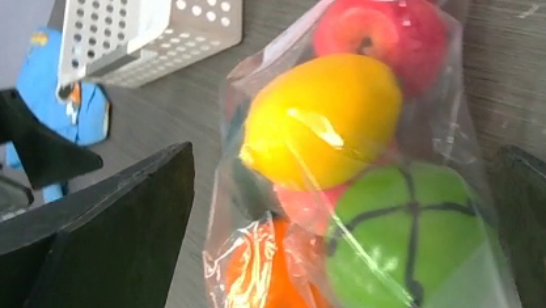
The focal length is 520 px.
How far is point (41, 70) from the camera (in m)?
0.693
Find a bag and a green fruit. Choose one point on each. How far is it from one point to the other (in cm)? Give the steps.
Bag: pixel (351, 210), depth ≈ 23.1 cm
Green fruit: pixel (410, 264), depth ≈ 21.2 cm
Difference across the image ≈ 3.0 cm
Depth difference = 23.1 - 21.2 = 1.9 cm
Total distance = √(difference across the image² + depth difference²) = √(3.0² + 1.9²) = 3.6 cm
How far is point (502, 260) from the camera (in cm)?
21.9
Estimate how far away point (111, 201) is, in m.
0.099
